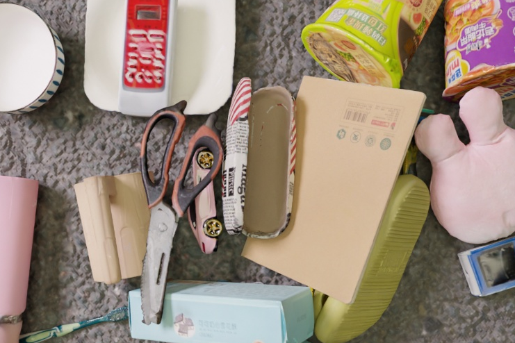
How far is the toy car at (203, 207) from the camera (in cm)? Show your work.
Edges: (196, 153), (209, 253)
True size across the line of sight: about 10.8 cm
Size in pixels = sqrt((209 - 196)^2 + (253 - 153)^2) = 101 px
Focal length: about 640 px
Depth = focal length * true size / size in pixels = 640 * 10.8 / 101 = 68.4 cm
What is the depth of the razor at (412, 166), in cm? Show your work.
Edges: (421, 110), (416, 241)
True size across the line of sight: about 13.7 cm
Size in pixels = sqrt((421 - 416)^2 + (241 - 110)^2) = 131 px
Depth = focal length * true size / size in pixels = 640 * 13.7 / 131 = 66.9 cm
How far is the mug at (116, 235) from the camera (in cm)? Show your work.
Edges: (107, 176), (128, 278)
True size across the line of sight: about 10.7 cm
Size in pixels = sqrt((128 - 107)^2 + (278 - 176)^2) = 104 px
Depth = focal length * true size / size in pixels = 640 * 10.7 / 104 = 65.8 cm
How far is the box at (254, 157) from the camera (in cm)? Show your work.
Edges: (264, 87), (254, 237)
True size across the line of sight: about 15.3 cm
Size in pixels = sqrt((264 - 254)^2 + (237 - 87)^2) = 150 px
Depth = focal length * true size / size in pixels = 640 * 15.3 / 150 = 65.3 cm
